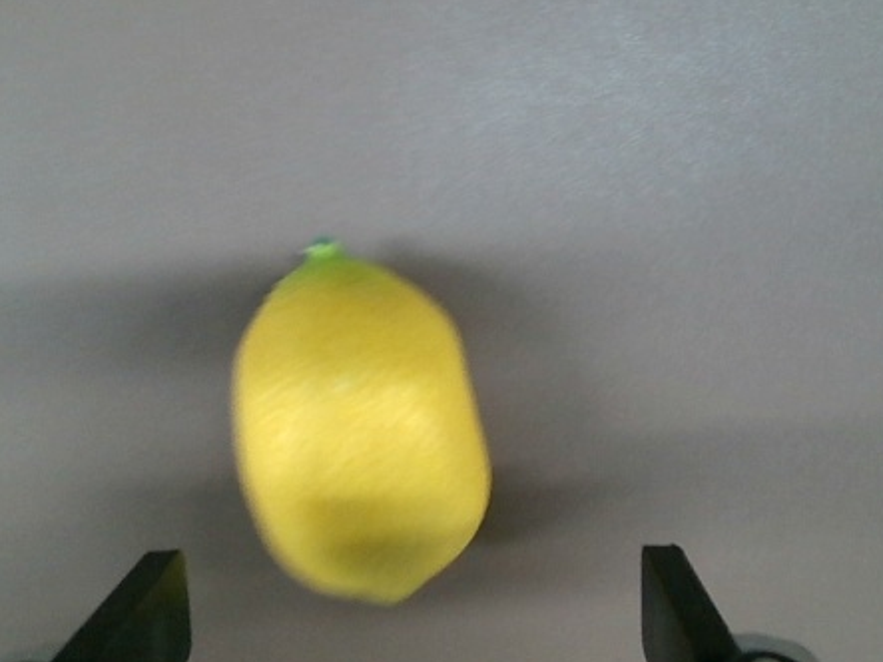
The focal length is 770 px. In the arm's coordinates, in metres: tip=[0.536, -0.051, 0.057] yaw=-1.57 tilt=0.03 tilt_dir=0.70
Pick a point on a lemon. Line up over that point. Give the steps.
Lemon: at (363, 455)
Going straight down, the gripper lands at: (422, 522)
Gap right in the picture ≈ -0.013 m
Gap up in the picture ≈ 0.017 m
Picture right, in the arm's axes = (cos(yaw), sin(yaw)) = (cos(-1.57), sin(-1.57)) = (0.001, -1.000)
Picture up, in the arm's axes = (-sin(yaw), cos(yaw)) = (1.000, 0.001)
Move = gap right × picture right + gap up × picture up = -0.013 × (0.001, -1.000) + 0.017 × (1.000, 0.001) = (0.017, 0.013) m
New position = tip + move = (0.536, -0.051) + (0.017, 0.013) = (0.553, -0.038) m
Distance to move = √(0.017² + 0.013²) = 0.021 m
Lined up already (within 0.02 m)? 0.021 ≥ 0.02, so no
